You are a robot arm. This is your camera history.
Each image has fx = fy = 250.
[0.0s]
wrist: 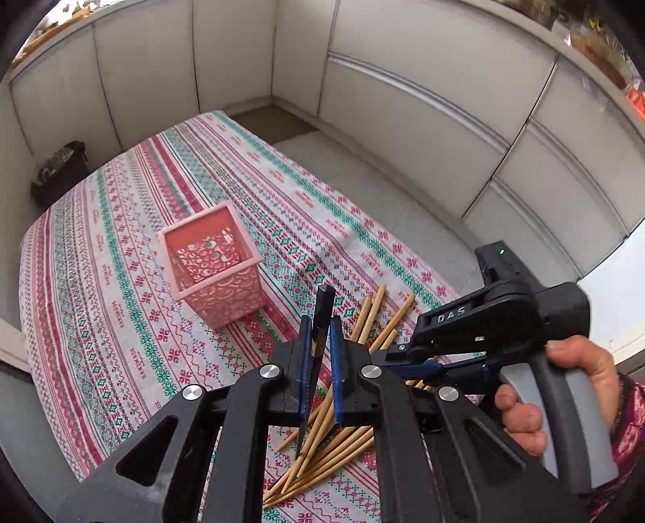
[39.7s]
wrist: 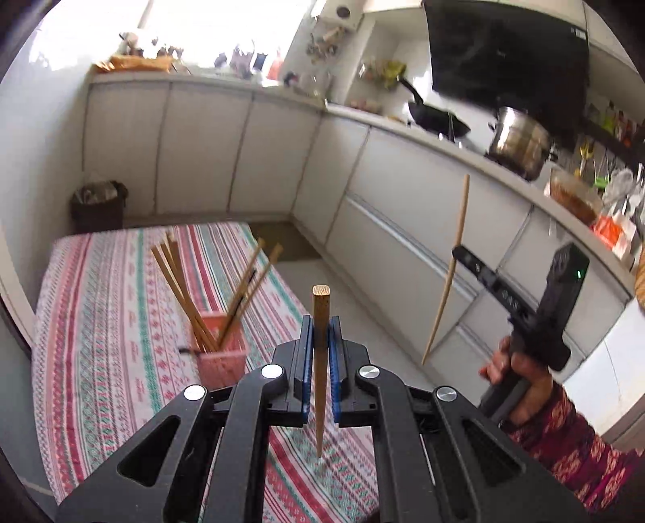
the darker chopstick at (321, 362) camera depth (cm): 10.9
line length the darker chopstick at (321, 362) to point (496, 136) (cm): 108.7
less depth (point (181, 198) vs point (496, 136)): point (496, 136)
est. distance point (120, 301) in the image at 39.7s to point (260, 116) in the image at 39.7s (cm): 101.1
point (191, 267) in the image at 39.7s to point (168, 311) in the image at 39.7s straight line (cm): 14.3
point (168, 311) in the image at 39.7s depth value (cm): 39.1
